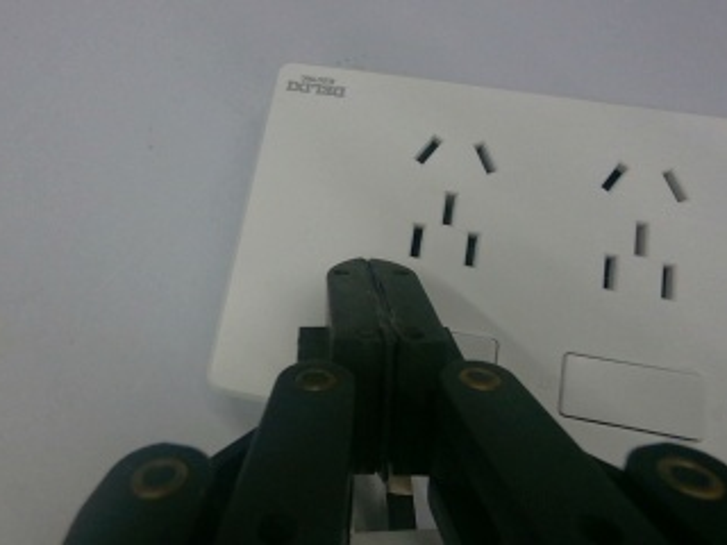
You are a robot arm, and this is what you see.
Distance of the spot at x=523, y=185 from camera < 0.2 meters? yes
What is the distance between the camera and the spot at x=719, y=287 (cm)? 11.7 centimeters
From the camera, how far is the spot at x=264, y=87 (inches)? 6.0 inches
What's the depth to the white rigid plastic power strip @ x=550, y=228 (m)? 0.120 meters
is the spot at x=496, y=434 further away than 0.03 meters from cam yes
